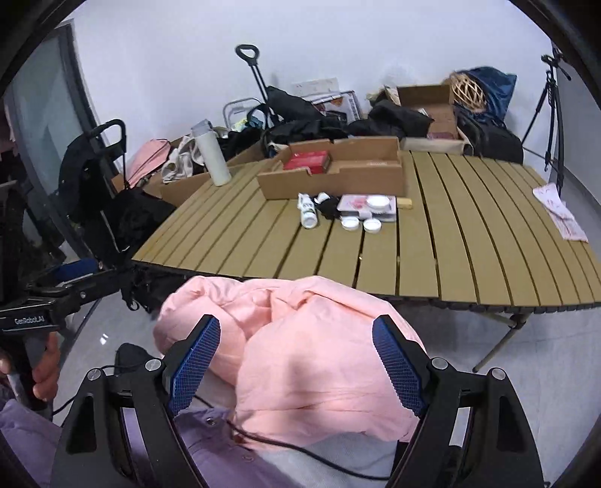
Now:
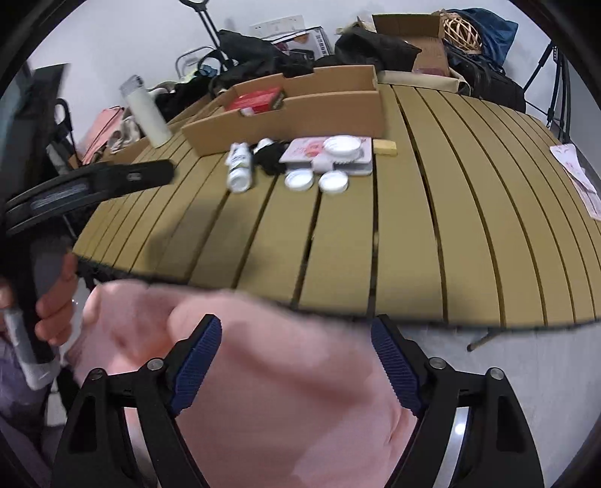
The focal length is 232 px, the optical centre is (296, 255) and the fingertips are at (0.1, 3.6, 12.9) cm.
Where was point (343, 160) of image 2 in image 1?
[378, 211]
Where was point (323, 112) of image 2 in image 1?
[365, 177]
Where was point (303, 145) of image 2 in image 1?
[351, 200]
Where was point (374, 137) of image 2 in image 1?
[397, 195]
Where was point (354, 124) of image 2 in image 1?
[384, 186]
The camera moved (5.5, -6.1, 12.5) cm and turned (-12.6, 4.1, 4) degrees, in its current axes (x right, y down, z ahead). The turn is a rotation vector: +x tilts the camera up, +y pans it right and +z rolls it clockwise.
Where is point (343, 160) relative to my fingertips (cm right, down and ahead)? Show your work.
In image 1: (378, 211)
Lens distortion: too large to triangulate
Estimated depth: about 22.5 cm
Right of the camera: about 4.9 cm
Down from the camera: about -9.9 cm
Offset = (right, down, depth) - fingertips = (4.9, -9.9, 22.5) - (0.1, 3.6, 12.9) = (4.8, -13.5, 9.6) cm
Between the fingers? no
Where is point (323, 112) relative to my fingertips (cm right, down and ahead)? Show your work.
In image 1: (365, 177)
Lens distortion: too large to triangulate
Estimated depth: about 25.8 cm
Right of the camera: about 3.6 cm
Down from the camera: about -18.6 cm
Offset = (right, down, depth) - fingertips = (3.6, -18.6, 25.8) - (0.1, 3.6, 12.9) = (3.5, -22.2, 12.9) cm
Between the fingers? no
